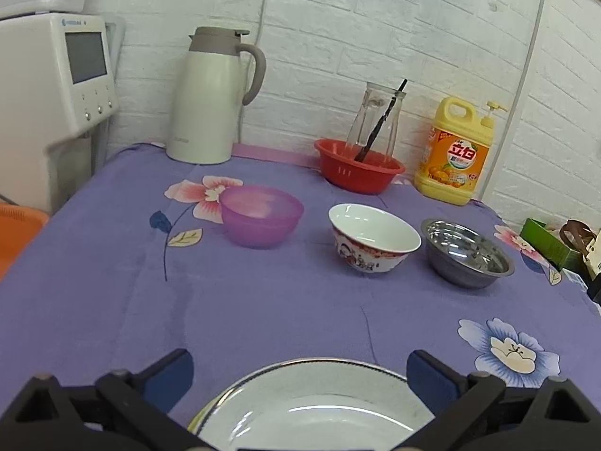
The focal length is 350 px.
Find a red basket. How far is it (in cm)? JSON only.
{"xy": [365, 178], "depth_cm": 60.6}
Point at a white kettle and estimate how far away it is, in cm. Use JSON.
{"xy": [209, 96], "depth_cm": 53.1}
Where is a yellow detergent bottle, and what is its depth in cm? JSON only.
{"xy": [460, 141], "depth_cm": 66.3}
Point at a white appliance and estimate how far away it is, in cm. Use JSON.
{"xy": [41, 73], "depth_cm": 35.8}
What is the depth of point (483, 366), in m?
0.30
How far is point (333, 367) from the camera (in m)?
0.22
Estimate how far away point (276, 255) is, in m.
0.39
